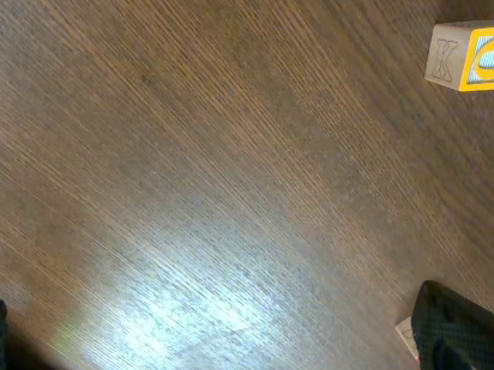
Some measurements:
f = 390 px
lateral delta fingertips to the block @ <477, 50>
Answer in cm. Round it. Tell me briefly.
The left/right displacement of the block @ <477, 50> relative to the tool tip is 14 cm right.
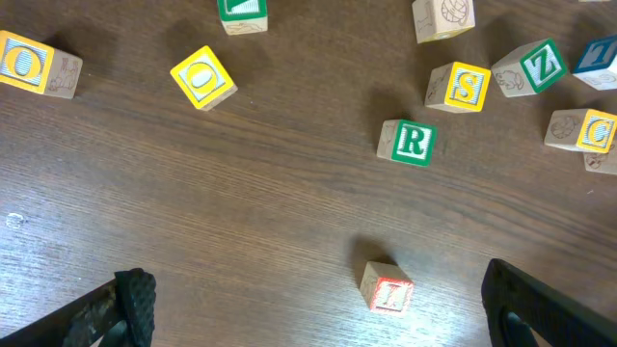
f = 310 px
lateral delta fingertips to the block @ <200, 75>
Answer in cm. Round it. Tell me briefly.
The left/right displacement of the block @ <200, 75> relative to the tool tip is 7 cm left.
